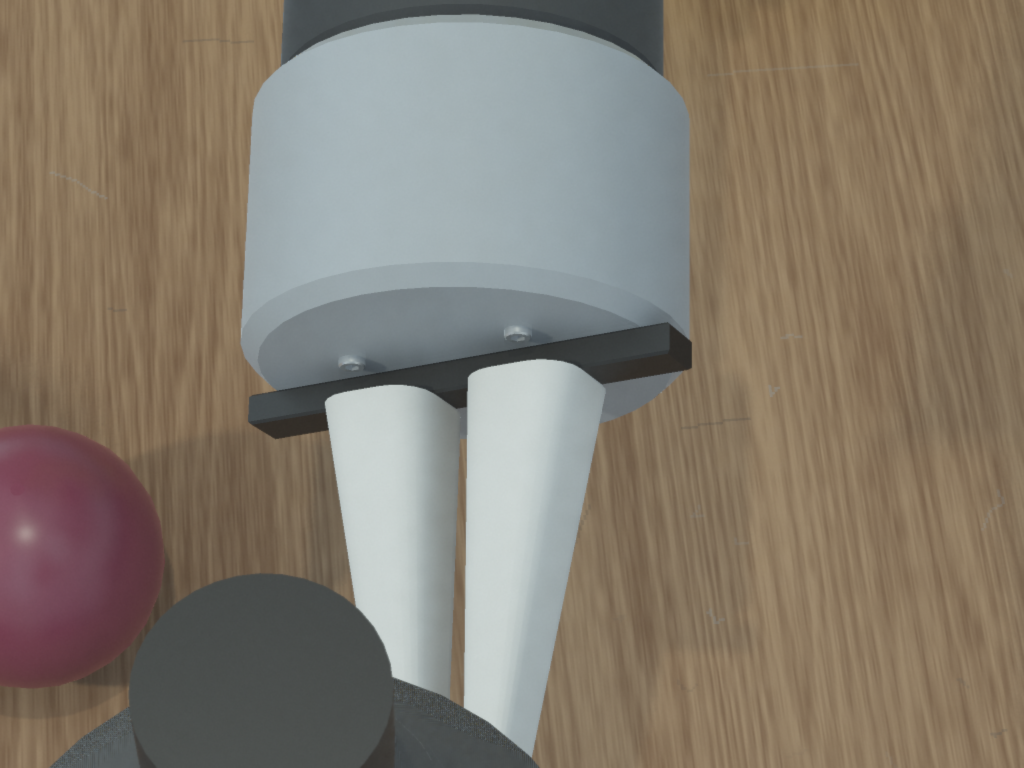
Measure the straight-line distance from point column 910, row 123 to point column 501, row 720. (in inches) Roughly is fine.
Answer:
11in.
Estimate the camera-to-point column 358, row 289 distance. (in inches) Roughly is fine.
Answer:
22in.
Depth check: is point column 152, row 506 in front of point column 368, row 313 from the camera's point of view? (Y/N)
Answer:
N.
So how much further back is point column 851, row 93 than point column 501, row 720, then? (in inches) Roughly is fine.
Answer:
10in.
